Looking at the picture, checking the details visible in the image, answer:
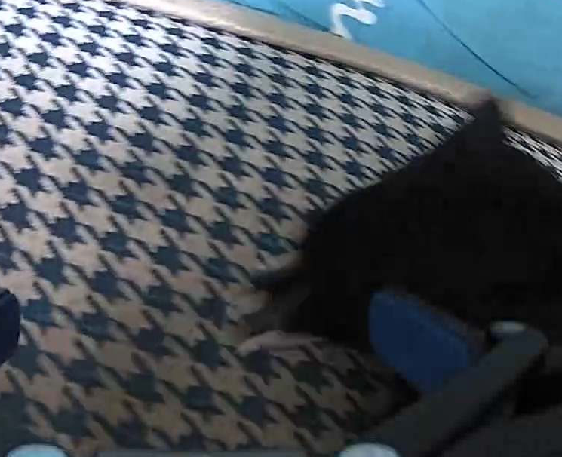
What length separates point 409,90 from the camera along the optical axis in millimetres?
430

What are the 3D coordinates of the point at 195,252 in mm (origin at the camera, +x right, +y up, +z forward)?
(-42, -12, 273)

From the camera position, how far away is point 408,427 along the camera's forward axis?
0.074m

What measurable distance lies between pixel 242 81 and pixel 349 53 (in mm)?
108

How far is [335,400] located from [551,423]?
191mm

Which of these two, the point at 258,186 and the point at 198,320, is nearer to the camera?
the point at 198,320

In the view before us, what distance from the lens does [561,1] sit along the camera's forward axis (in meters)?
0.439

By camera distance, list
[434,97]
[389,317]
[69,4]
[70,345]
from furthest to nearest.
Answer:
[434,97] → [69,4] → [70,345] → [389,317]

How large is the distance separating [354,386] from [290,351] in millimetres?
36

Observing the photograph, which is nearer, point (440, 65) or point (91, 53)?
point (91, 53)

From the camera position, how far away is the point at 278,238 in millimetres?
297

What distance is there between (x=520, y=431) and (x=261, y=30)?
14.79 inches

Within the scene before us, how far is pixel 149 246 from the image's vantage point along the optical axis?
0.266 meters

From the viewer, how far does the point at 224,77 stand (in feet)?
1.171

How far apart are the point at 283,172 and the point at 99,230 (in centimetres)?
11.5

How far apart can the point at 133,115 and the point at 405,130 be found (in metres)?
0.193

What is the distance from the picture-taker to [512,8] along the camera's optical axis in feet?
1.438

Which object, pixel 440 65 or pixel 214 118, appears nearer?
pixel 214 118

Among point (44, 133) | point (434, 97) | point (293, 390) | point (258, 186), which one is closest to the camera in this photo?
point (293, 390)

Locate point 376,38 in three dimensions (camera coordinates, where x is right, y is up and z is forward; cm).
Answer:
(8.1, 15.4, 44.0)

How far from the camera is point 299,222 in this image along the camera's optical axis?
0.307m

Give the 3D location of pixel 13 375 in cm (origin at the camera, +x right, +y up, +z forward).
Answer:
(-10.7, -6.3, 20.6)

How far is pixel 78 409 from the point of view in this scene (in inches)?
8.18
